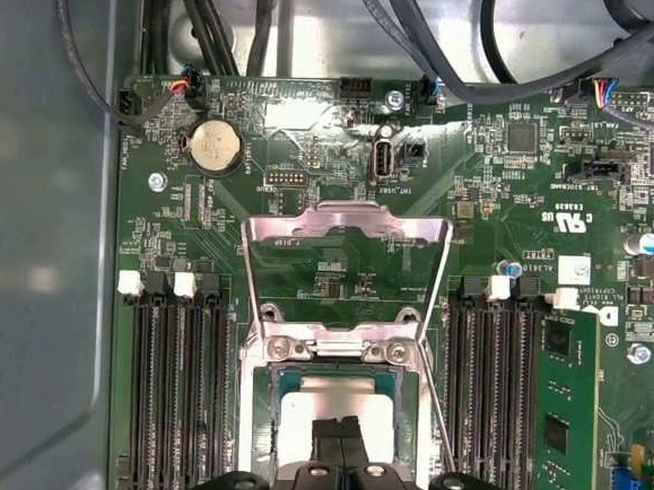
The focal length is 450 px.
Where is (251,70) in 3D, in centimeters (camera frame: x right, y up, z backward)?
(-3.3, 7.6, -19.5)

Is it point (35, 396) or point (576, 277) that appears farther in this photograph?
point (576, 277)

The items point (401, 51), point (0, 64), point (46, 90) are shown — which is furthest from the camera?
point (401, 51)

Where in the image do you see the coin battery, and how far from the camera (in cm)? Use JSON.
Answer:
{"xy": [212, 146], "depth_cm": 17.4}

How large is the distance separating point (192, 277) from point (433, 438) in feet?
0.367

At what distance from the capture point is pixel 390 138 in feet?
0.586

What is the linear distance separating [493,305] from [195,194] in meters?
0.124

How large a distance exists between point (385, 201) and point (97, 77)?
119 mm

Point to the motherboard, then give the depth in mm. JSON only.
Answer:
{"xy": [482, 193], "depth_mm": 182}

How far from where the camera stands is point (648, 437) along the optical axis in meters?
0.180

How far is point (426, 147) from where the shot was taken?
182 millimetres

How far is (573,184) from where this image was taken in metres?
0.184

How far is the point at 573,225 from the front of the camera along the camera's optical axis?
183mm

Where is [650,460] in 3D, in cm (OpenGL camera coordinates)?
(11.8, -7.9, -16.5)

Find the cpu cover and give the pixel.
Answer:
(340, 216)

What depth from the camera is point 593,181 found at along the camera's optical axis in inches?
7.22

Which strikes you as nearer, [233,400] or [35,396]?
[35,396]

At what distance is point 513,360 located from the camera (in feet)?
0.574

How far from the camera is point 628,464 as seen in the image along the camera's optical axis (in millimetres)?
178

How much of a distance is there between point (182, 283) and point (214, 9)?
120 mm
